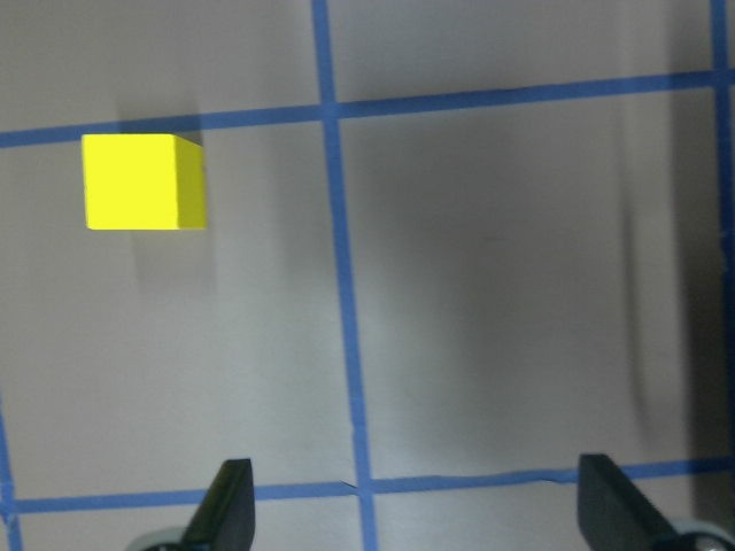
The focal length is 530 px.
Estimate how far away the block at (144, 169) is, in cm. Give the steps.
Real size ~ 5.1 cm
Endpoints: (144, 134), (144, 229)
Size in pixels = 229 - 134 = 95 px
Distance = focal length * real size / size in pixels = 530 * 5.1 / 95 = 28.5 cm
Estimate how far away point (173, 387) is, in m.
0.337
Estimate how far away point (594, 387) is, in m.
0.326
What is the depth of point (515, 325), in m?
0.326
